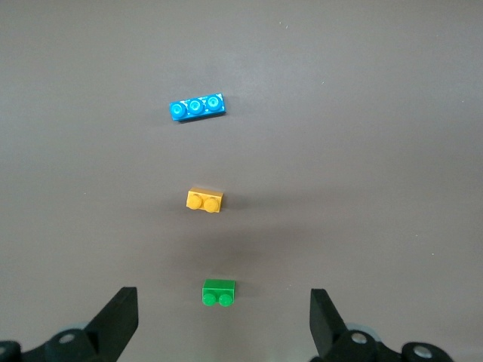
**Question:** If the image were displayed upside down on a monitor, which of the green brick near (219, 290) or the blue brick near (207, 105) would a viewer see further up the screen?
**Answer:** the green brick

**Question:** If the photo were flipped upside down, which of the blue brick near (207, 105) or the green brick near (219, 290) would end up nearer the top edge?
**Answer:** the green brick

